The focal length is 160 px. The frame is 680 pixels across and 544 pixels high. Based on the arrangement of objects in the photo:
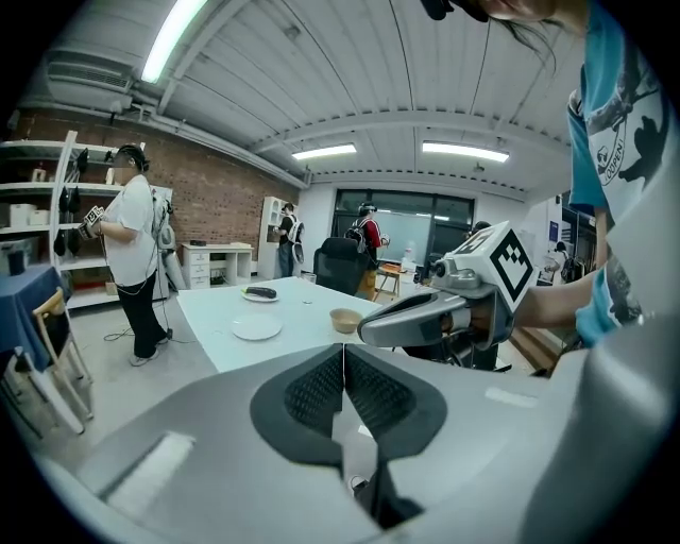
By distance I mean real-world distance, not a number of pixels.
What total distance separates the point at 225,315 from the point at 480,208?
4.40m

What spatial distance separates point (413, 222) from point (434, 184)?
989 millimetres

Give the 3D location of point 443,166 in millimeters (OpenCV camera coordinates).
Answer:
(1970, -1959, 2525)

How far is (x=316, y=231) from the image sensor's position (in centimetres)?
426.4

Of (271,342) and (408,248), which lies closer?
(271,342)

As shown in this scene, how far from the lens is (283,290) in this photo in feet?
2.63

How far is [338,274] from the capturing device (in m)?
1.38

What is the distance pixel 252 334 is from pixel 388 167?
150.63 inches

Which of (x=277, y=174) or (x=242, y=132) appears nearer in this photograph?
(x=242, y=132)

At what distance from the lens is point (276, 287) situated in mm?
833

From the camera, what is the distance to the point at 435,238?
3426mm

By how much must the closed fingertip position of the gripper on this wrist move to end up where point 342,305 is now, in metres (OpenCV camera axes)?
(-0.008, 0.131, 0.629)

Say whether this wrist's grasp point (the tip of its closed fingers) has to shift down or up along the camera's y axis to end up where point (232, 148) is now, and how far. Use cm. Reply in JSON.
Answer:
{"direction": "up", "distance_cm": 207.7}

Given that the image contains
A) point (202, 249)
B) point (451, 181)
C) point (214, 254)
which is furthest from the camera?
point (451, 181)

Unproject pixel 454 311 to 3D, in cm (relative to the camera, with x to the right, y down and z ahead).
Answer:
(10.2, 4.2, 12.6)

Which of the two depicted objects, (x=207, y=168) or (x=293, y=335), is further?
(x=207, y=168)

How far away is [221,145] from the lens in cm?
188.0

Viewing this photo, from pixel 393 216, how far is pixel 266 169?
10.363 feet

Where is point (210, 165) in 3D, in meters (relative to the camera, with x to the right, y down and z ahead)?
(-2.365, -1.818, 2.098)

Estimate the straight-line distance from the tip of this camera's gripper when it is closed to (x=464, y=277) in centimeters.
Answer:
12.1

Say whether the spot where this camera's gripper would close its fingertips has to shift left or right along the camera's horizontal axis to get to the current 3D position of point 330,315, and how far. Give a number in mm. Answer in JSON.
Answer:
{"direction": "left", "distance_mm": 47}

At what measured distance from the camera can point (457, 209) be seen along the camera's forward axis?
3176 millimetres

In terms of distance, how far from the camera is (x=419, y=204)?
350.4 centimetres

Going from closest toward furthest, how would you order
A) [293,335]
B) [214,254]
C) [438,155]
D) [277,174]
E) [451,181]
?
[293,335] < [438,155] < [214,254] < [451,181] < [277,174]

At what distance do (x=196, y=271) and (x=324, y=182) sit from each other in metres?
3.60

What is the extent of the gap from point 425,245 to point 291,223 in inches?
118.80

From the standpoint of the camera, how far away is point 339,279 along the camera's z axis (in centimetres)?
137.4
